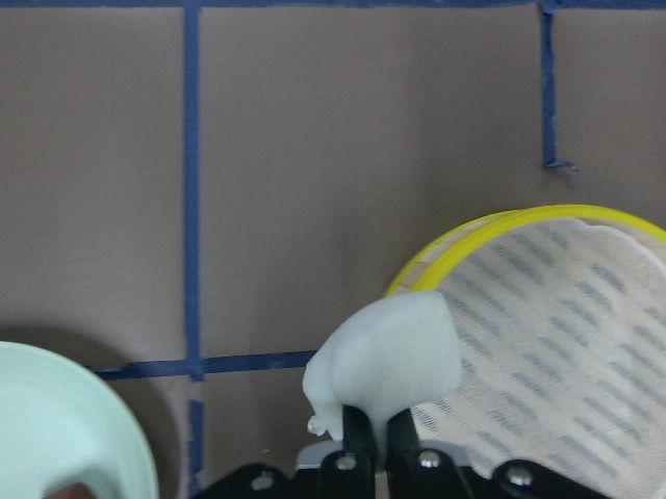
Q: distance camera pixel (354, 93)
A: 0.328 meters.
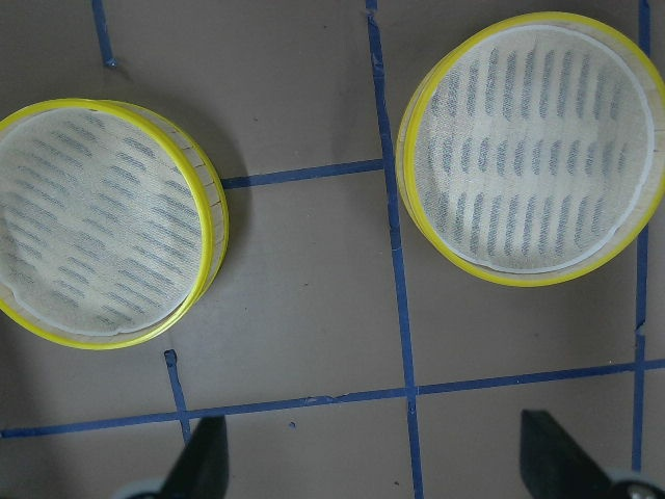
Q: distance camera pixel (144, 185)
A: 0.438 meters.
